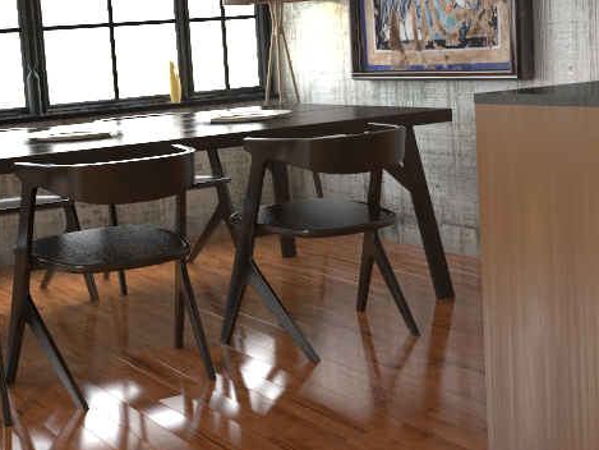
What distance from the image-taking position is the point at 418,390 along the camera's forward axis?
4581 millimetres

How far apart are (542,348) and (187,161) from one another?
2166 mm

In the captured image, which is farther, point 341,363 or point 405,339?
point 405,339

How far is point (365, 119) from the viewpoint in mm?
5700

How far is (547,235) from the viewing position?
108 inches

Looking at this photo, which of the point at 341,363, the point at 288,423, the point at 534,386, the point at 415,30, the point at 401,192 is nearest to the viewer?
the point at 534,386

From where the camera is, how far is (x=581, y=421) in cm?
274

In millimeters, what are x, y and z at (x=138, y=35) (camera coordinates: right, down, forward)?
(-1168, -1377, 8122)

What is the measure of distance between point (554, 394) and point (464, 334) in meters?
2.57

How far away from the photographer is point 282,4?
311 inches

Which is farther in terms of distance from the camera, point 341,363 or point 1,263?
point 1,263

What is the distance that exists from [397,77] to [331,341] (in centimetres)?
248

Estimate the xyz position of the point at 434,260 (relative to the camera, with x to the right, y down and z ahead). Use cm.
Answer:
(71, 18, 605)

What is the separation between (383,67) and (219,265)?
1.70 metres

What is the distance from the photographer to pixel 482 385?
4.61 m

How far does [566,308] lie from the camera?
272 cm

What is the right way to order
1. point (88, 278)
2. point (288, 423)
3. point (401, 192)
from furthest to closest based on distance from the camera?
point (401, 192)
point (88, 278)
point (288, 423)

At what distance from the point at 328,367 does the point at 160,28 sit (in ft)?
13.2

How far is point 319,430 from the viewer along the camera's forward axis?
4.19 metres

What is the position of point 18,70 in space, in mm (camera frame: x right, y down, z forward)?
(-1939, -1061, 7680)

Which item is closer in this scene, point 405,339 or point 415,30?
point 405,339

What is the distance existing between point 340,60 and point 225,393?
12.7 ft

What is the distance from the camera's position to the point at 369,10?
7543 millimetres
